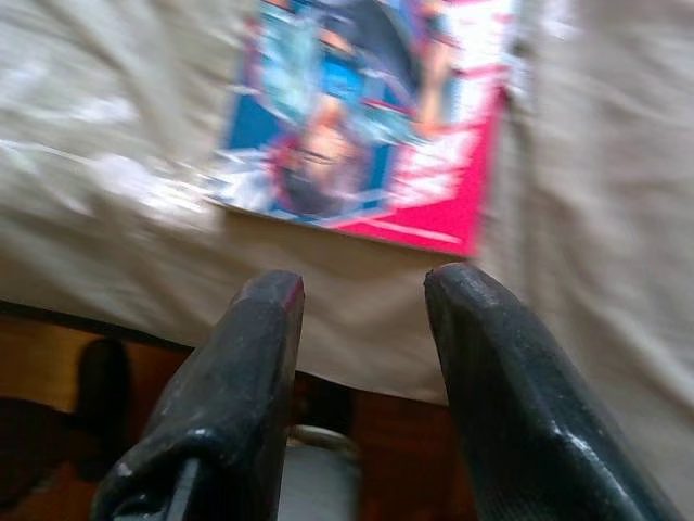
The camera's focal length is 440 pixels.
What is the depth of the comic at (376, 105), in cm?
24.0
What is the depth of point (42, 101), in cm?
23.9
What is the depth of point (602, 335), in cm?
18.6
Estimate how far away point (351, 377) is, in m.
0.258
